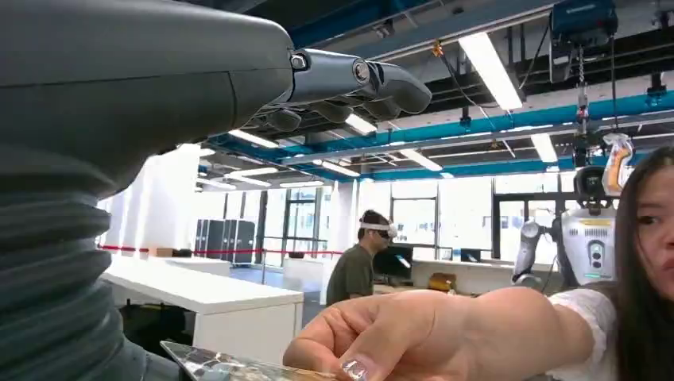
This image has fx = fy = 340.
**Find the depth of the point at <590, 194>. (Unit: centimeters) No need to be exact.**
166cm

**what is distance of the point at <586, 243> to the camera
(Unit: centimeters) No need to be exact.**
156cm

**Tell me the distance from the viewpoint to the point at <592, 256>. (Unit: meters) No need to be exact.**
1.55m

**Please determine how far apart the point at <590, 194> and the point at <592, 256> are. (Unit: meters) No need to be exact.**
0.31m

